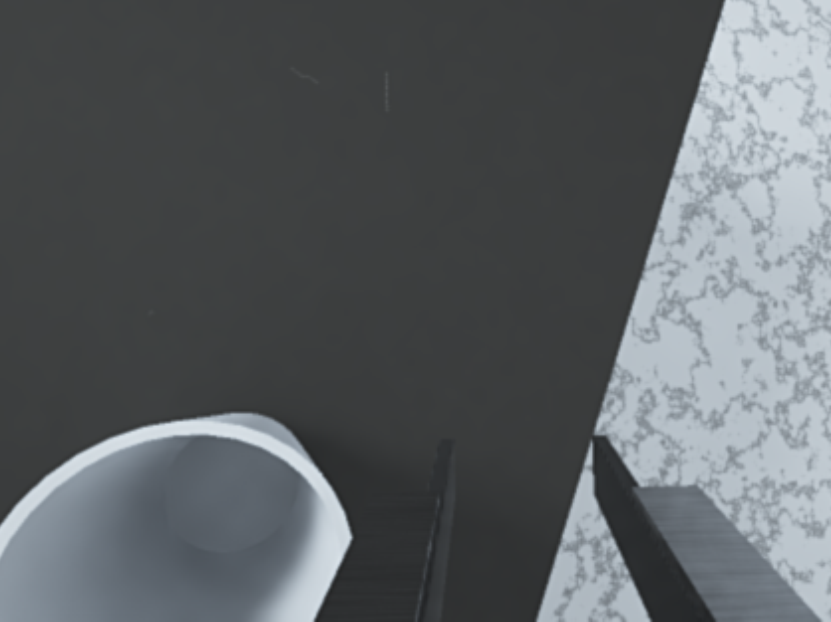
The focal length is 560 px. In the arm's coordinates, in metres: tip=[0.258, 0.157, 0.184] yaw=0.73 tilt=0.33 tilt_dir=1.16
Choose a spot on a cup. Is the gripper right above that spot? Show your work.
Cup: pixel (169, 531)
Going straight down, the gripper lands at: (447, 417)
Gap right in the picture ≈ -0.107 m
Gap up in the picture ≈ -0.032 m
Picture right, in the arm's axes = (cos(yaw), sin(yaw)) = (cos(0.73), sin(0.73)) = (0.745, 0.667)
Picture up, in the arm's axes = (-sin(yaw), cos(yaw)) = (-0.667, 0.745)
Move = gap right × picture right + gap up × picture up = -0.107 × (0.745, 0.667) + (-0.032) × (-0.667, 0.745) = (-0.058, -0.095) m
Target = tip + move = (0.258, 0.157) + (-0.058, -0.095) = (0.200, 0.062) m
Length of the move = √((-0.058)² + (-0.095)²) = 0.111 m
Lined up (within 0.02 m)? 0.111 ≥ 0.02, so no
